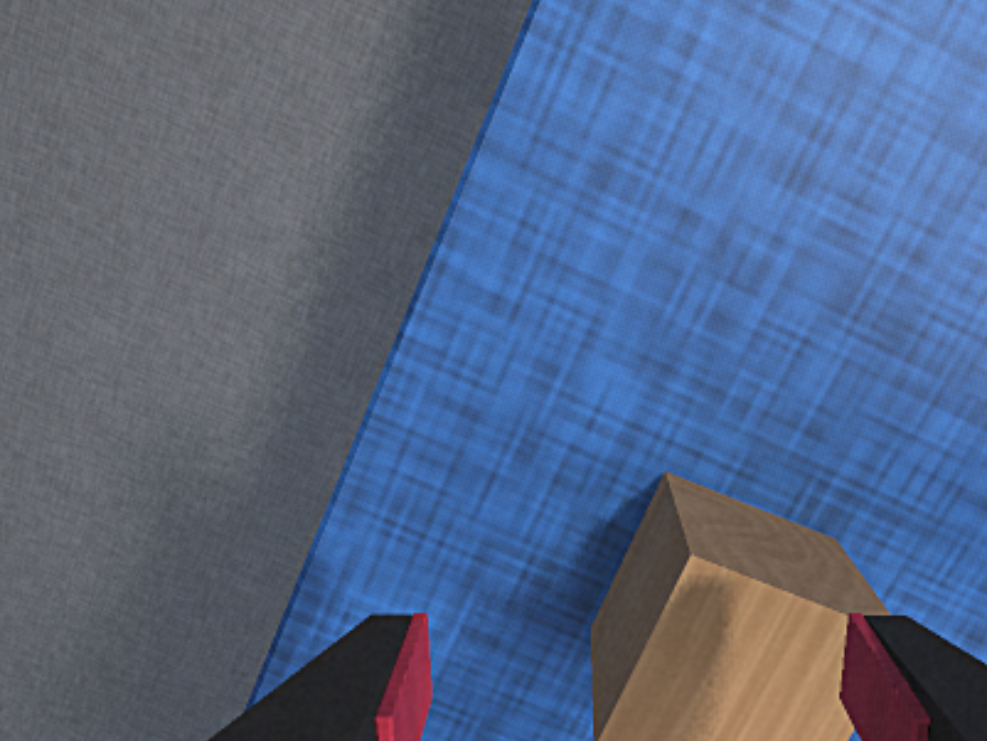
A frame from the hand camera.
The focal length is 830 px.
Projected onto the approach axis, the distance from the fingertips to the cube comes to 4.5 centimetres.
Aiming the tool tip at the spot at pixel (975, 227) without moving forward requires 9.2 centimetres to the right and 6.3 centimetres up.
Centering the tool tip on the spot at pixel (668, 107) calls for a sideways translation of 1.3 centimetres to the right.
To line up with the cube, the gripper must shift right.
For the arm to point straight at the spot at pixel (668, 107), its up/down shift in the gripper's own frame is 9.2 centimetres up.
